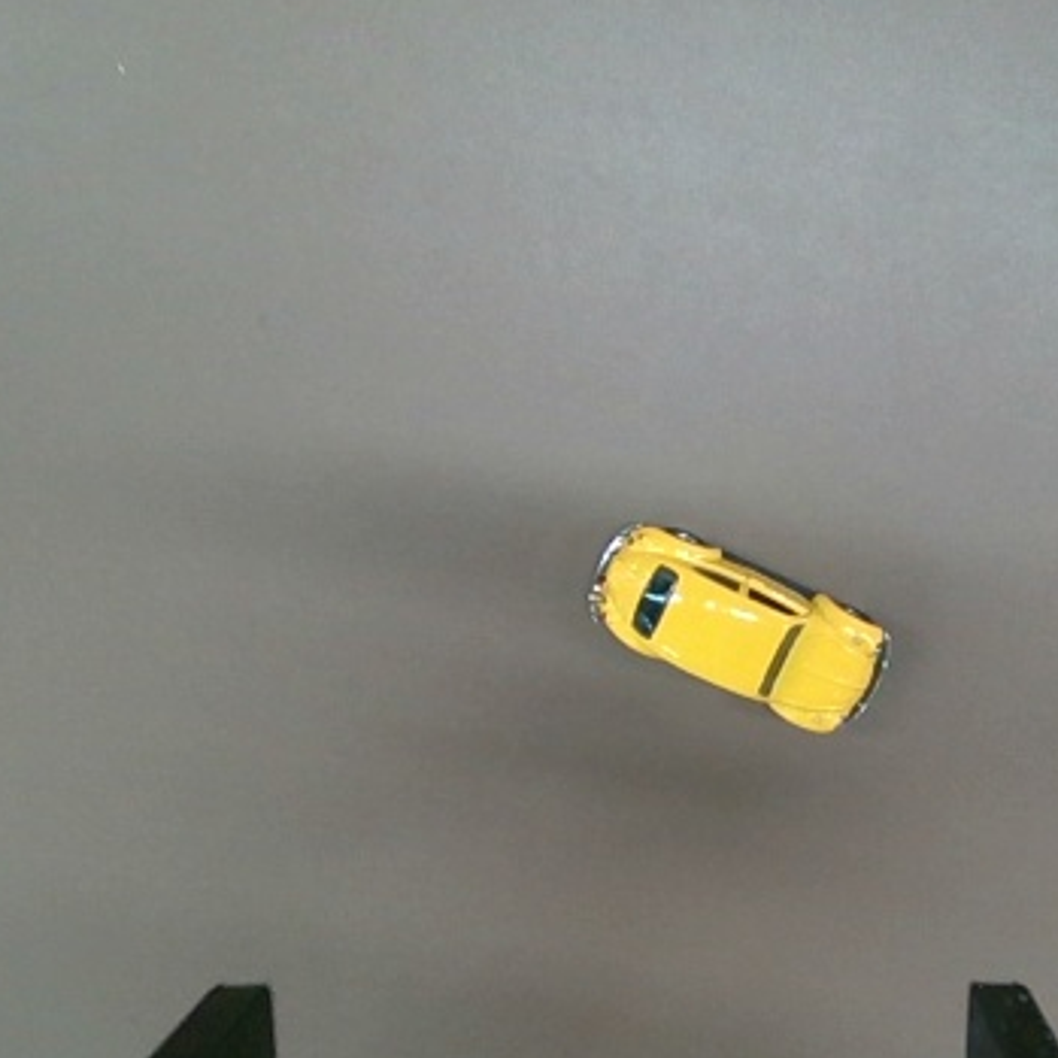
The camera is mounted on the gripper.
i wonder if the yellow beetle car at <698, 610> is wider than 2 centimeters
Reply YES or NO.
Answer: YES
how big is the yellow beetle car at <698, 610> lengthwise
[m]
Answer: Roughly 0.107 meters at its longest.
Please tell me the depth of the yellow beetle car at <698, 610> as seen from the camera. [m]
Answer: 0.406 meters or so.
